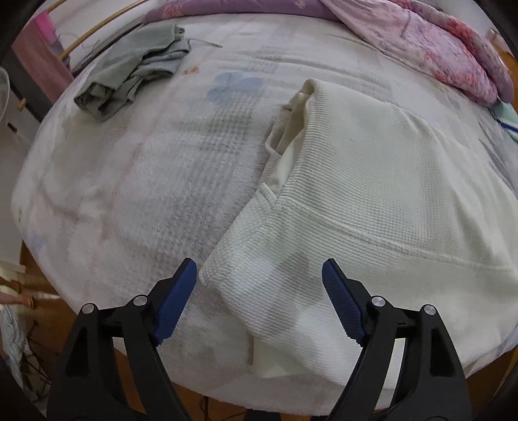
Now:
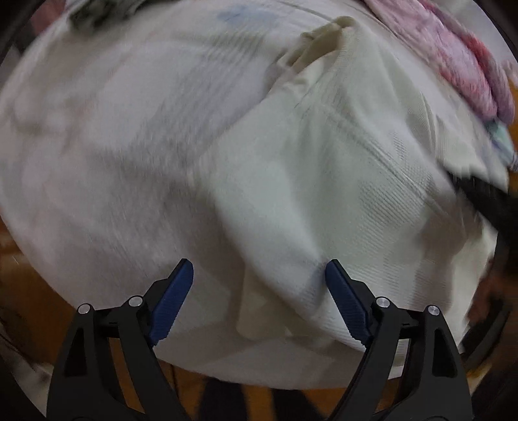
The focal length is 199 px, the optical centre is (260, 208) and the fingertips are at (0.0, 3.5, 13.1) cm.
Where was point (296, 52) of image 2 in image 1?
[277, 132]
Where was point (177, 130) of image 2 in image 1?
[192, 226]
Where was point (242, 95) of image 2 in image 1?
[239, 186]
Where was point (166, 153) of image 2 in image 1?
[186, 246]
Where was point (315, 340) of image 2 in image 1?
[317, 381]
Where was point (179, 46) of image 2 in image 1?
[180, 138]
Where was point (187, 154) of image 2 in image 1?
[203, 248]
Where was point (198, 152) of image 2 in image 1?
[210, 247]
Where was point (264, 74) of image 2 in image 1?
[255, 158]
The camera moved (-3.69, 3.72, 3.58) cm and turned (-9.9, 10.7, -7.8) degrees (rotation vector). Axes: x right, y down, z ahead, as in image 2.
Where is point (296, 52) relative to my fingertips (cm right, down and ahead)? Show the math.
In image 1: (277, 132)
Lens distortion: too large to triangulate
Depth by eye ≈ 17.4 cm
Right of the camera ≈ 4.2 cm
Down from the camera ≈ -17.9 cm
Offset = (right, down, depth) - fingertips = (4.2, -17.9, 17.4) - (0.0, 3.5, 13.1) = (4.2, -21.4, 4.3) cm
Is that point where the fingertips would close? no
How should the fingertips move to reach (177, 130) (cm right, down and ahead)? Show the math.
In image 1: (192, 226)
Lens distortion: too large to triangulate
Depth by eye ≈ 14.3 cm
Right of the camera ≈ -6.7 cm
Down from the camera ≈ -6.4 cm
Offset = (right, down, depth) - fingertips = (-6.7, -6.4, 14.3) - (0.0, 3.5, 13.1) = (-6.7, -9.9, 1.2) cm
Is that point where the fingertips would close? no
